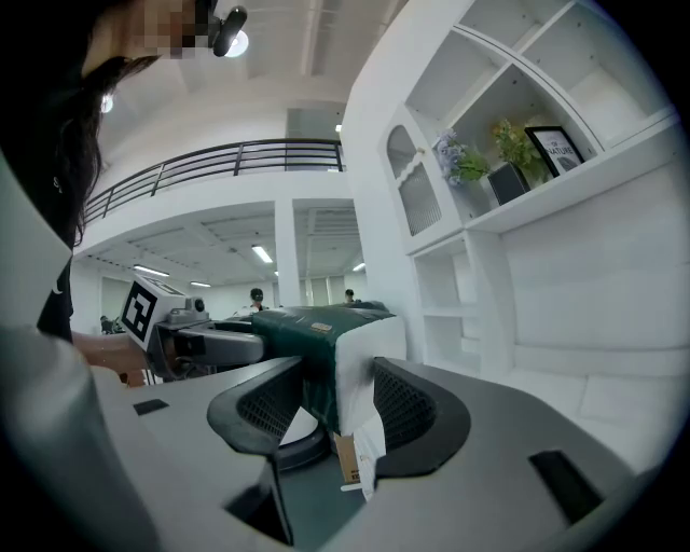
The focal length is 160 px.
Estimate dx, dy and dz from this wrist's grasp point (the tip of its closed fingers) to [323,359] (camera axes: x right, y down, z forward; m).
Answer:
(-0.006, 0.001, -0.007)

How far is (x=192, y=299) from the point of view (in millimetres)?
169

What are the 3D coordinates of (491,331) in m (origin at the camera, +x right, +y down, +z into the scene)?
(0.439, 0.166, 0.375)

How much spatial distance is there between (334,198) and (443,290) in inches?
71.06

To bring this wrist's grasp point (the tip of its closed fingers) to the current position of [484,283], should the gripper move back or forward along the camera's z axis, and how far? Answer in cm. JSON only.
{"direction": "forward", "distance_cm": 29.0}

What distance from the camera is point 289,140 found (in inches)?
89.45

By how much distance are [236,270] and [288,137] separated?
3.979 metres

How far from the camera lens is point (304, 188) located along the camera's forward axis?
1.939 metres

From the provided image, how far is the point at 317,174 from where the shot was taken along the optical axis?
6.615 feet

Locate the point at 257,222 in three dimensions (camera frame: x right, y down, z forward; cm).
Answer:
(-154.0, -95.1, 262.6)

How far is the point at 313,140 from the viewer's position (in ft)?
7.787

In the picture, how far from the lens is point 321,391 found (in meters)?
0.101

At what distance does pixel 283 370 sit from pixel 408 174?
0.775 metres

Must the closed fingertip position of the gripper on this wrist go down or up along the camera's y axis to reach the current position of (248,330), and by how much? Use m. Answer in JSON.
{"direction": "down", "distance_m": 0.024}

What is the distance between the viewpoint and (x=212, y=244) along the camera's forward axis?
2817mm

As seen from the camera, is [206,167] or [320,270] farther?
[320,270]

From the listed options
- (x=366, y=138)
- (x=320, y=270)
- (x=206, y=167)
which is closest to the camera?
(x=366, y=138)

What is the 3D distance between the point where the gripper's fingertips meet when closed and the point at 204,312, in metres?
0.203

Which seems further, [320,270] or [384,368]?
[320,270]

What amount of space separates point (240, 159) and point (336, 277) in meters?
4.475

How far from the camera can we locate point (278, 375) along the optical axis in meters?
0.083

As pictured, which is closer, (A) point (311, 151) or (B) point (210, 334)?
(B) point (210, 334)

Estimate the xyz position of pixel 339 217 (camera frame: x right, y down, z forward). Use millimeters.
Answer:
(-88, -1081, 2890)

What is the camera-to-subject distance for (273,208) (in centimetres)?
196.8

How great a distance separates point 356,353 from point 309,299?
5.979 meters

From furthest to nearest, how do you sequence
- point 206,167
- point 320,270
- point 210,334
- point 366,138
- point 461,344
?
point 320,270, point 206,167, point 366,138, point 461,344, point 210,334

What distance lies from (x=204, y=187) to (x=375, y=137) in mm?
2217
